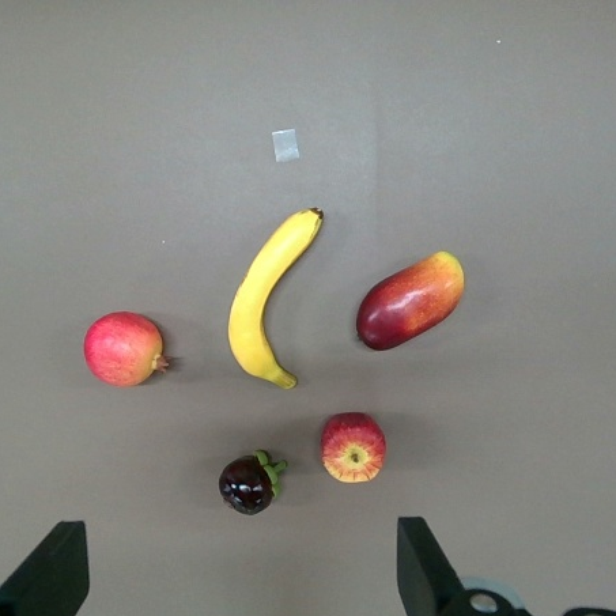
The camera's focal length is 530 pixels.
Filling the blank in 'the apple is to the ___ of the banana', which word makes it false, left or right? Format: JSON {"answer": "left"}
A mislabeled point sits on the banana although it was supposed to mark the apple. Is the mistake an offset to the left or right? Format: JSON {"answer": "left"}
